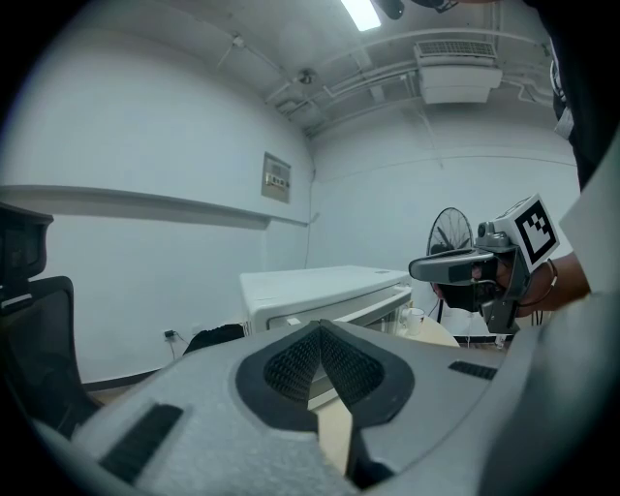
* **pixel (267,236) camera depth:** 1.65 metres
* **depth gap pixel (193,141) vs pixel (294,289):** 0.61 metres
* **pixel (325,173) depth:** 2.06 metres
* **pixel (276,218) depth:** 1.74 metres
